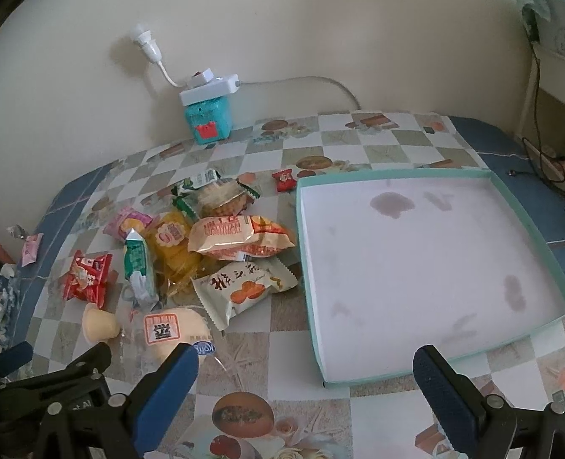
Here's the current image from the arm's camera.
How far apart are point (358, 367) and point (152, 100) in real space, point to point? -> It's about 62.3 centimeters.
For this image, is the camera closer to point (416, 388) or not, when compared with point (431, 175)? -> yep
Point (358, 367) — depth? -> It's about 17.7 centimeters away.
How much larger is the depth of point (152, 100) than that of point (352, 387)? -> Point (152, 100) sits 31.6 centimeters further back.
